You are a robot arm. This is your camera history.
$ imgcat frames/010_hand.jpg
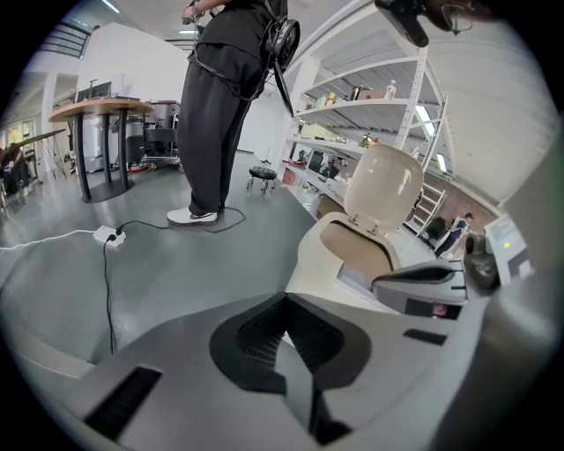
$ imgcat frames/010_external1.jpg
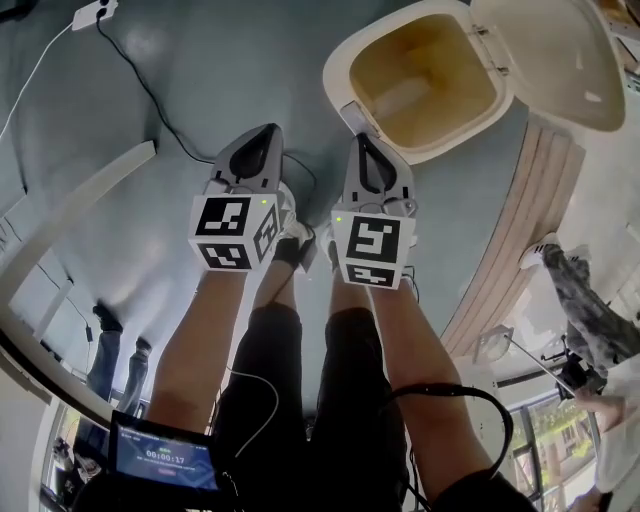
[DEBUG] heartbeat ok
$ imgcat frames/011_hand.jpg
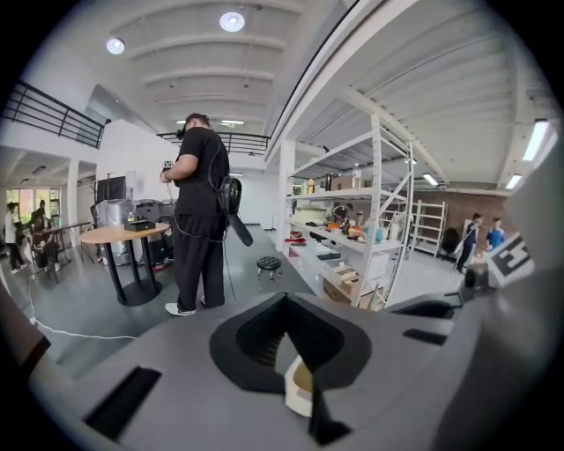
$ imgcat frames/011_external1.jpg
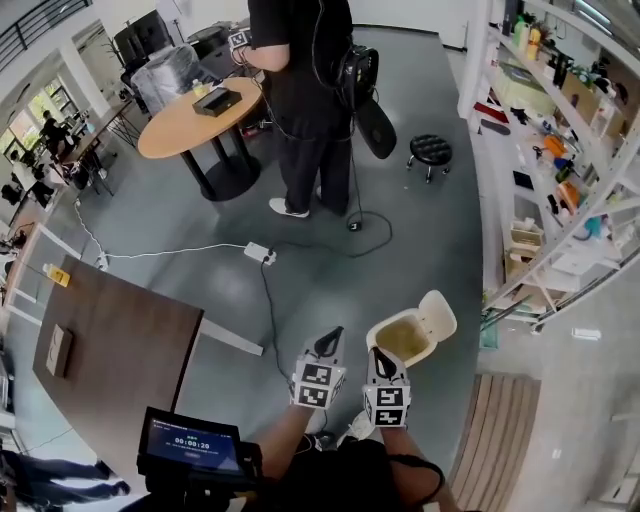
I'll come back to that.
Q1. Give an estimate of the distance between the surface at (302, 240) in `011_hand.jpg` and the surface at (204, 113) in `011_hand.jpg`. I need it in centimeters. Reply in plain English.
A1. Straight-line distance, the surface at (302, 240) in `011_hand.jpg` to the surface at (204, 113) in `011_hand.jpg`: 744.2cm.

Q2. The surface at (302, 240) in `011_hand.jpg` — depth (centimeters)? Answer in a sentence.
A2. The estimated depth of the surface at (302, 240) in `011_hand.jpg` from the camera is 232.7cm.

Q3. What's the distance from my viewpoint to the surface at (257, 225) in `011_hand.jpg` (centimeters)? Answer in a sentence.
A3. The distance between the lens and the surface at (257, 225) in `011_hand.jpg` is 554.0cm.

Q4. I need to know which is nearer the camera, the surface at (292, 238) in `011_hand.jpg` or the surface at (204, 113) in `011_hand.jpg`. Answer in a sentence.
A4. Of the surface at (292, 238) in `011_hand.jpg` and the surface at (204, 113) in `011_hand.jpg`, nearest the camera position is the surface at (292, 238) in `011_hand.jpg`.

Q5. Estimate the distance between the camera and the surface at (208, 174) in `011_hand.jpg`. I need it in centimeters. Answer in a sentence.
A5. The distance between the lens and the surface at (208, 174) in `011_hand.jpg` is 74.5cm.

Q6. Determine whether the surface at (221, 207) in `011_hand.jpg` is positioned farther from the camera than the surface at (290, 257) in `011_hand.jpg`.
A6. no

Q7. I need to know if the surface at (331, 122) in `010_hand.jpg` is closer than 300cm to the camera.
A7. yes

